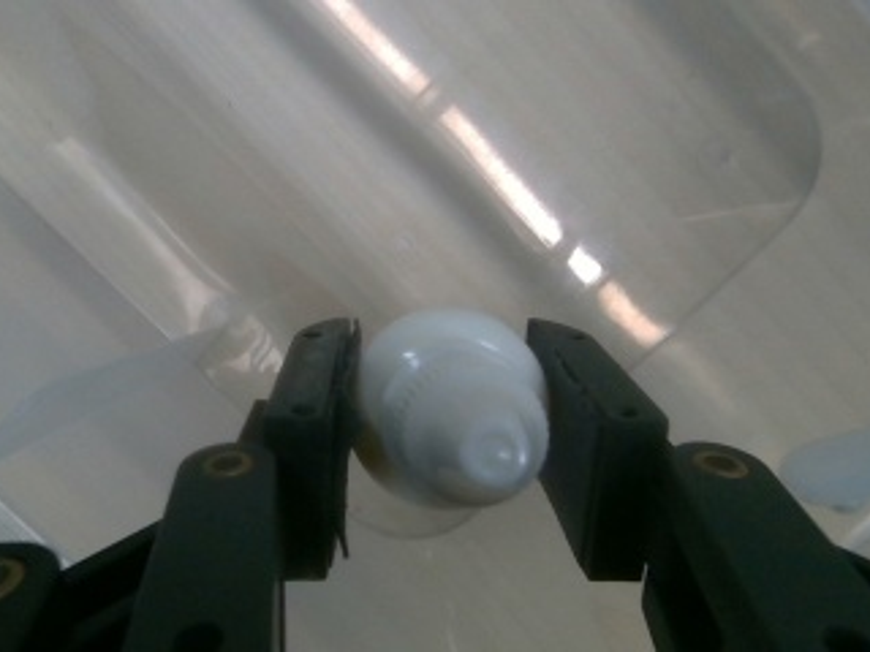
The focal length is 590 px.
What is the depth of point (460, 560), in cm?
18.5
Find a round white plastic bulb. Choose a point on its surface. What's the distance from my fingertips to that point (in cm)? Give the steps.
Where the fingertips would meet: pixel (429, 360), depth: about 11.2 cm
Round white plastic bulb: pixel (452, 406), depth: about 7.7 cm
Forward = object depth - fingertip depth = 7.7 - 11.2 = -3.5 cm
Right of the fingertips: about 0.0 cm
Down from the fingertips: about 0.4 cm
Total distance = sqrt(forward^2 + right^2 + down^2) = sqrt((-3.5)^2 + 0.0^2 + 0.4^2) = 3.5 cm
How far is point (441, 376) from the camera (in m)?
0.08
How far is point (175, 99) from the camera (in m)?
0.17
